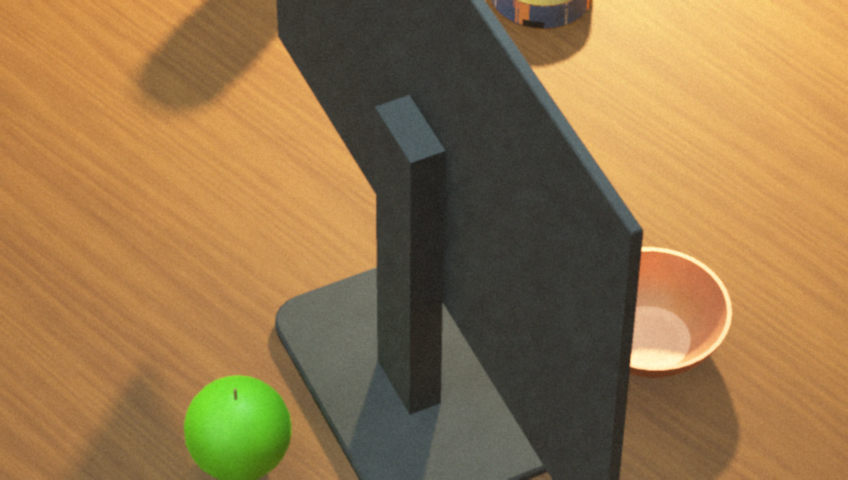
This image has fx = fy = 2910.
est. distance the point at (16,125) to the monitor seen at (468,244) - 52 cm
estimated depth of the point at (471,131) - 183 cm
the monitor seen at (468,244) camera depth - 192 cm
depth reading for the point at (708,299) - 214 cm
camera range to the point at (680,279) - 216 cm
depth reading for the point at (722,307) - 213 cm
